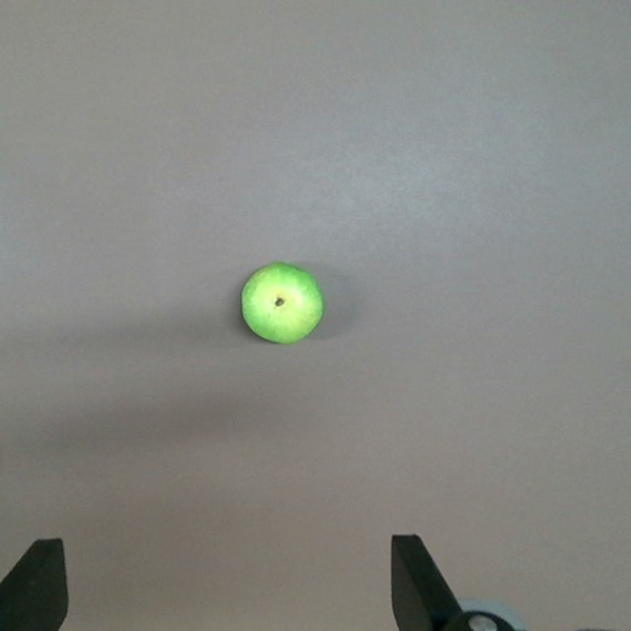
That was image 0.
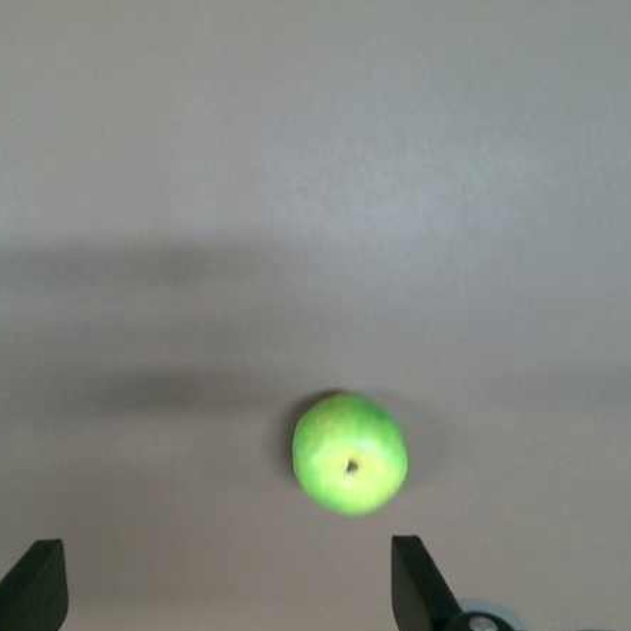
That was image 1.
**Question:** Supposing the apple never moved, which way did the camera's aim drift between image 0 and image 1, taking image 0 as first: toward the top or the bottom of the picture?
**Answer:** The top

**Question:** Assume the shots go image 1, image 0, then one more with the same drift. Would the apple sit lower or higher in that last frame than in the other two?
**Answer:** Higher

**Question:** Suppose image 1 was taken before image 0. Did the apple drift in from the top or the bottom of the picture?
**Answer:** The bottom

